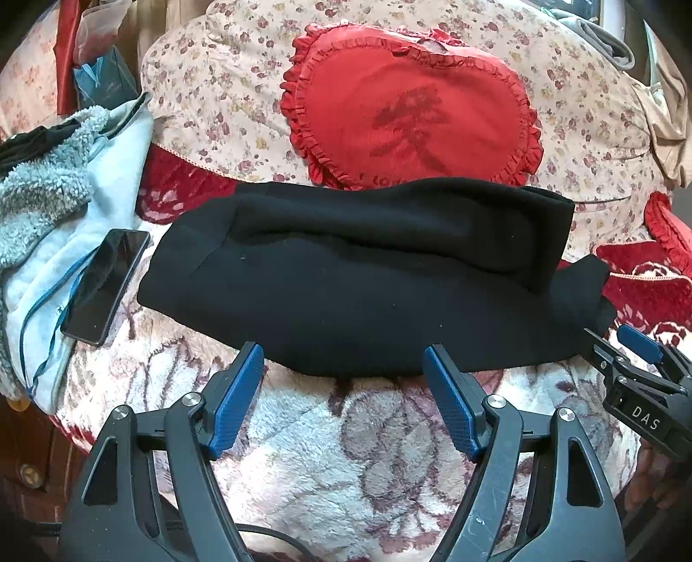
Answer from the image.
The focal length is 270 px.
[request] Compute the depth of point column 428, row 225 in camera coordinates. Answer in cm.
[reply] 24.3 cm.
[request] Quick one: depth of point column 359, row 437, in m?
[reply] 0.160 m.
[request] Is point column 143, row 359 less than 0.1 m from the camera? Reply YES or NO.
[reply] NO.
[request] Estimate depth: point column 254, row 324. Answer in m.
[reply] 0.180 m.
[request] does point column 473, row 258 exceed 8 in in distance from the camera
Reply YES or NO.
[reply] YES.
